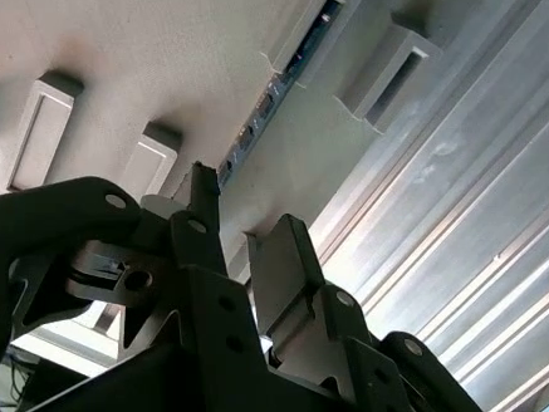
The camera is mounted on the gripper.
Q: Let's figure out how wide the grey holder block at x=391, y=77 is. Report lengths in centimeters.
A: 2.2 cm
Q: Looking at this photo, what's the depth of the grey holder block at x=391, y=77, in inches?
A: 7.2 in
